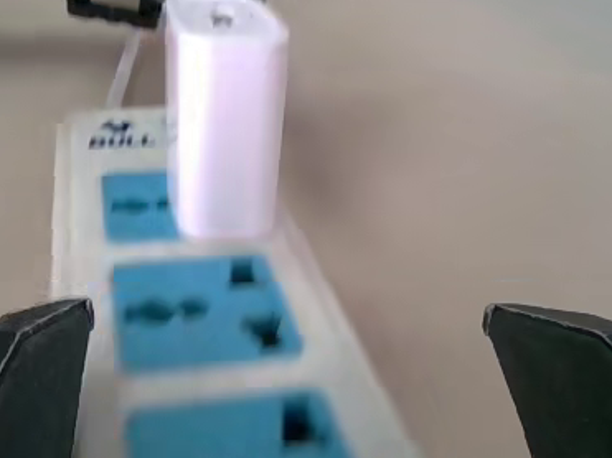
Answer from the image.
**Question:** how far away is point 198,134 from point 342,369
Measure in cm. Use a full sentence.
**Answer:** In the real scene, point 342,369 and point 198,134 are separated by 6 centimeters, point to point.

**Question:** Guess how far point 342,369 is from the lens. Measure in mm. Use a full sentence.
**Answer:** Relative to the camera, point 342,369 sits at a depth of 127 millimeters.

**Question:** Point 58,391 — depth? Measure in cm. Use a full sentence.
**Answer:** Relative to the camera, point 58,391 sits at a depth of 8 centimeters.

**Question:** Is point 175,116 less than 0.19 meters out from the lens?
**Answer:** Yes

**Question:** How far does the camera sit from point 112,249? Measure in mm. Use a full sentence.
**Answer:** Relative to the camera, point 112,249 sits at a depth of 154 millimeters.

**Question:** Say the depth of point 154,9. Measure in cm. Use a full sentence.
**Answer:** The depth of point 154,9 is 26 centimeters.

